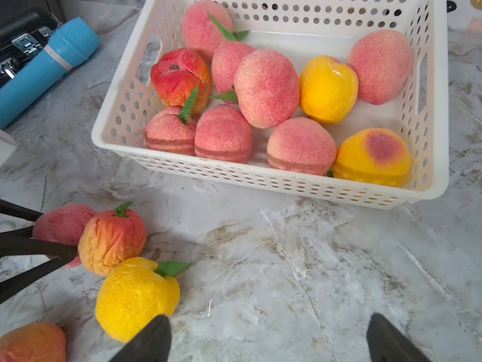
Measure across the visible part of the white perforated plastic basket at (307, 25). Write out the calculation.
Physical size ≈ 34.0 cm
Edges: (104, 99), (447, 99)
Apparent size = 447 - 104 = 343 px
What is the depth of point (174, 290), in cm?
23.9
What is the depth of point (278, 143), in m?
0.235
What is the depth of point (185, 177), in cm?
30.6
